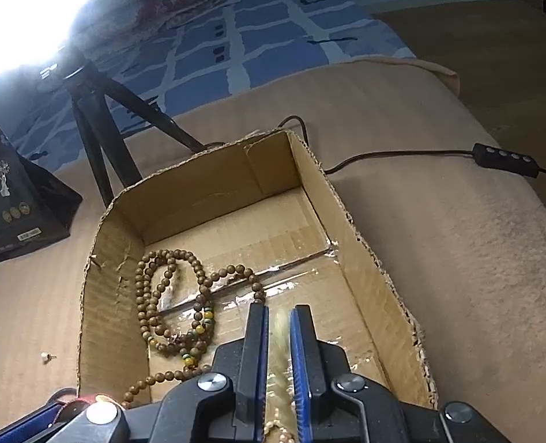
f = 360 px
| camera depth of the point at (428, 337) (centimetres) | 20 |
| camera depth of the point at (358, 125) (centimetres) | 35 |
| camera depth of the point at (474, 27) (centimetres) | 112 |
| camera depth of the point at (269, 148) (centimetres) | 28 |
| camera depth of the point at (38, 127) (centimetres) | 75 |
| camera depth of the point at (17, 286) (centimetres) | 35 |
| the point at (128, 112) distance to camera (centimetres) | 58 |
